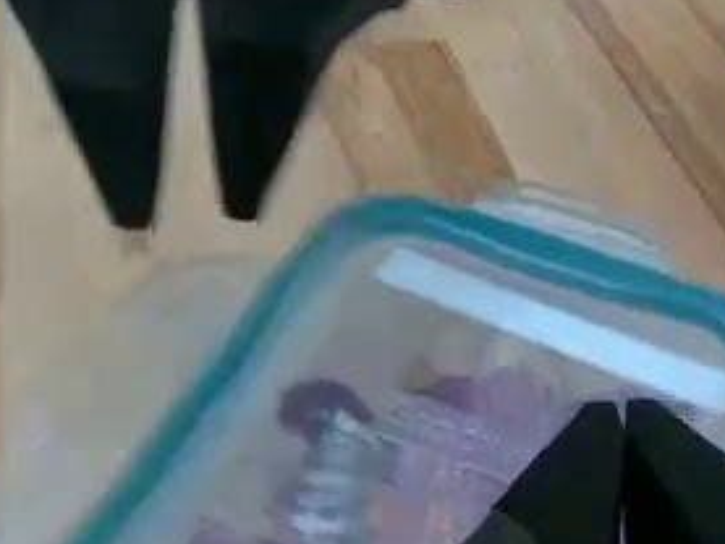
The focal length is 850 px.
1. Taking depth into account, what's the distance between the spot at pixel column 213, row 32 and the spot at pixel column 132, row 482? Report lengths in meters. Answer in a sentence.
Measured in 3D, the distance from the spot at pixel column 213, row 32 to the spot at pixel column 132, row 482 is 0.124 m.
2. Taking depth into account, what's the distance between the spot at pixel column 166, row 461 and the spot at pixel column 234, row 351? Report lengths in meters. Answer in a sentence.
Measured in 3D, the distance from the spot at pixel column 166, row 461 to the spot at pixel column 234, row 351 is 0.040 m.
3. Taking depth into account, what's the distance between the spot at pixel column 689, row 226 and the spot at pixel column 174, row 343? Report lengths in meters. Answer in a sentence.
Measured in 3D, the distance from the spot at pixel column 689, row 226 to the spot at pixel column 174, row 343 is 0.188 m.
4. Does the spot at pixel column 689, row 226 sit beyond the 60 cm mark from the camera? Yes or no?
no
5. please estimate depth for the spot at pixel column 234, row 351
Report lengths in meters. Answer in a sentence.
The camera sees the spot at pixel column 234, row 351 at a depth of 0.272 m.
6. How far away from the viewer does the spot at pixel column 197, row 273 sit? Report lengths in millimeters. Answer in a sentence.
Measured from the camera, the spot at pixel column 197, row 273 is 297 mm away.
